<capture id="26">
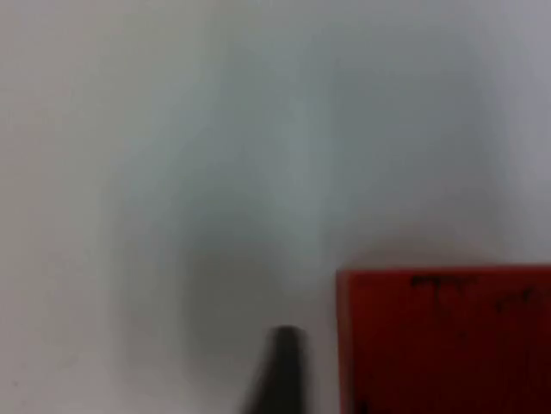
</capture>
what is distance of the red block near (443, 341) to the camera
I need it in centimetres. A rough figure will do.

10

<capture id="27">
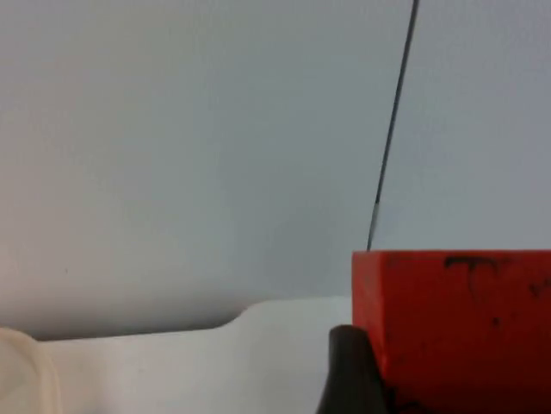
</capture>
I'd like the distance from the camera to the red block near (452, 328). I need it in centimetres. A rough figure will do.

9

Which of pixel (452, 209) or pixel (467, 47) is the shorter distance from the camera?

pixel (467, 47)

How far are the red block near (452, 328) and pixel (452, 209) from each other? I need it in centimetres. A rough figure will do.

39

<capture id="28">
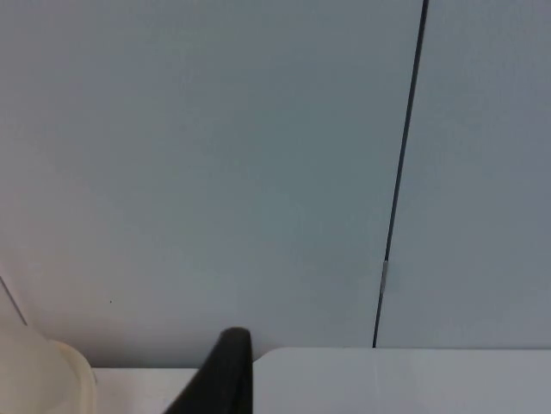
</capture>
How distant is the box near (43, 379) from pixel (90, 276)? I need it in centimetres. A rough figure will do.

16

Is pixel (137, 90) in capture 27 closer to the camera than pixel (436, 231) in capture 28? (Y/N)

Y.

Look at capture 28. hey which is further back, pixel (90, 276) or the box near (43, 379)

pixel (90, 276)

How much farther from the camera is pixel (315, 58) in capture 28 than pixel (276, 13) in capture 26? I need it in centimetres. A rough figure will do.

21

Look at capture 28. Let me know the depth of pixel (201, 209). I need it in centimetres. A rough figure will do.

47

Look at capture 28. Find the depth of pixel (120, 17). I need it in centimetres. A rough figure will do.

36

